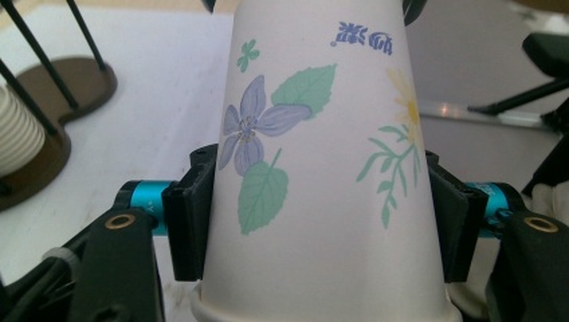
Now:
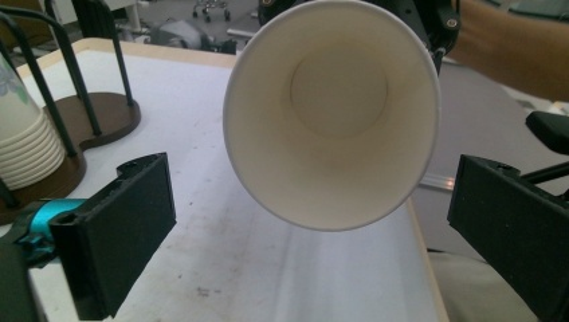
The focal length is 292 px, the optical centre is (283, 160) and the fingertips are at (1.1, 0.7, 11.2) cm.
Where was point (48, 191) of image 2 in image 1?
[38, 173]
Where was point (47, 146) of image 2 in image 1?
[25, 127]
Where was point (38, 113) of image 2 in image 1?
[4, 93]
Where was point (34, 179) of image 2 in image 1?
[20, 162]
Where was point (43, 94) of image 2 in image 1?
[1, 71]
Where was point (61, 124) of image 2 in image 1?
[30, 100]
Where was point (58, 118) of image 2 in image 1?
[25, 95]
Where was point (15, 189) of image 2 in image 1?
[4, 176]
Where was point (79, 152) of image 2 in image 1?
[60, 128]
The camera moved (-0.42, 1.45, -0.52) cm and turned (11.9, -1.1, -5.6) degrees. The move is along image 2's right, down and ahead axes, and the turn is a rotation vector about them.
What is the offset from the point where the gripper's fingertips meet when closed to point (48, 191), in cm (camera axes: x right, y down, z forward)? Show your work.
Match in image 1: (38, 173)
Lens distortion: small
Corrected for the turn = (38, 173) rotated by (-11.9, 1.1, 5.6) degrees = (39, 210)
Shift in y = 210 − 191 = 19 px
Pixels from centre = 210 − 160 = 50 px
Depth = (focal length × move down − pixels from centre × move ahead) / shift = (292 × 1.45 − 50 × (-0.52)) / 19 = (423.4 − (-26)) / 19 = 449.4 / 19 = 23.7 cm
Right of the camera ≈ -19.3 cm
Down from the camera ≈ 2.5 cm
From the fingertips = (right, down, depth) − fingertips = (-19.3, 2.5, 23.7) − (1.1, 0.7, 11.2) = (-20.4, 1.8, 12.5) cm
Between the fingers? no
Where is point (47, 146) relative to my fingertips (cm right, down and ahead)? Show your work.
Match in image 1: (25, 127)
Lens distortion: small
Corrected for the turn = (25, 127) rotated by (-11.9, 1.1, 5.6) degrees = (39, 164)
Shift in y = 164 − 146 = 18 px
Pixels from centre = 164 − 160 = 4 px
Depth = (focal length × move down − pixels from centre × move ahead) / shift = (292 × 1.45 − 4 × (-0.52)) / 18 = (423.4 − (-2.08)) / 18 = 425.48 / 18 = 23.6 cm
Right of the camera ≈ -19.3 cm
Down from the camera ≈ -1.1 cm
From the fingertips = (right, down, depth) − fingertips = (-19.3, -1.1, 23.6) − (1.1, 0.7, 11.2) = (-20.4, -1.8, 12.4) cm
Between the fingers? no
